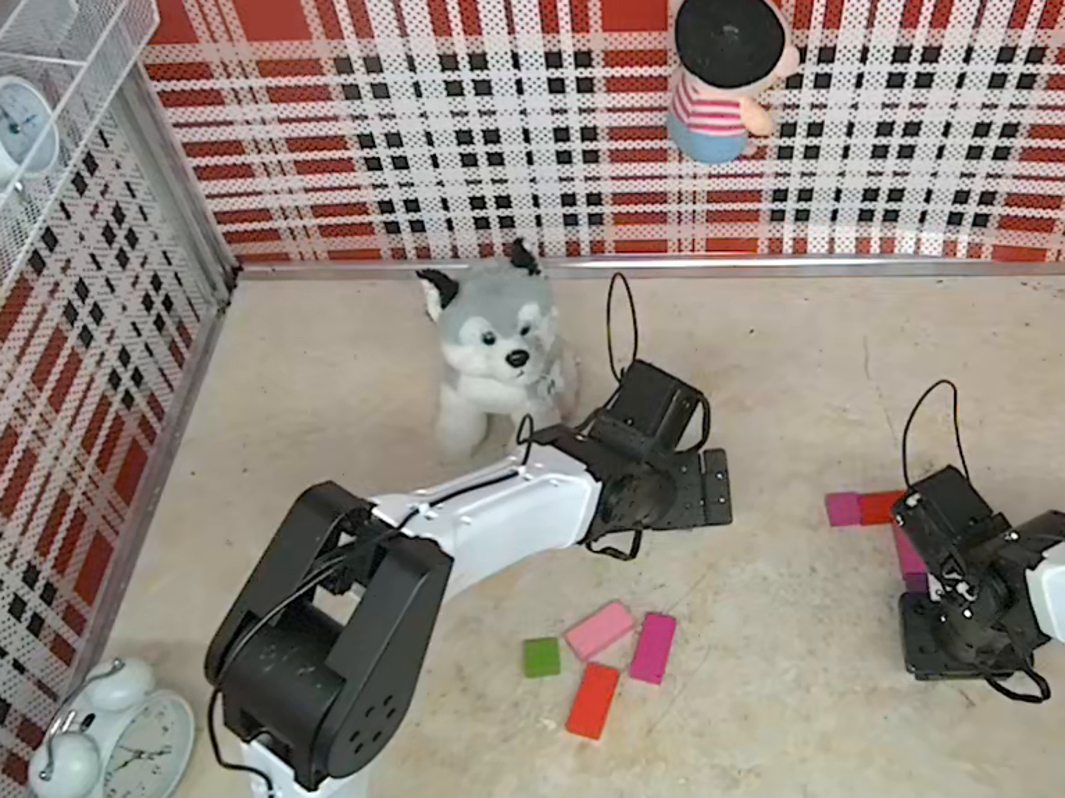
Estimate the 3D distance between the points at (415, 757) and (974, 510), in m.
0.511
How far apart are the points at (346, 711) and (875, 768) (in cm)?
52.3
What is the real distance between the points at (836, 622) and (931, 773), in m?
0.152
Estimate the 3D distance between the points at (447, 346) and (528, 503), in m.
0.352
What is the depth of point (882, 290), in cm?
122.7
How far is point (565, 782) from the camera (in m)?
0.859
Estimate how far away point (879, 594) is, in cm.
96.8
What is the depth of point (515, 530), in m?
0.621
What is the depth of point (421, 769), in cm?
86.6
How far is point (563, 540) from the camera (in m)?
0.679
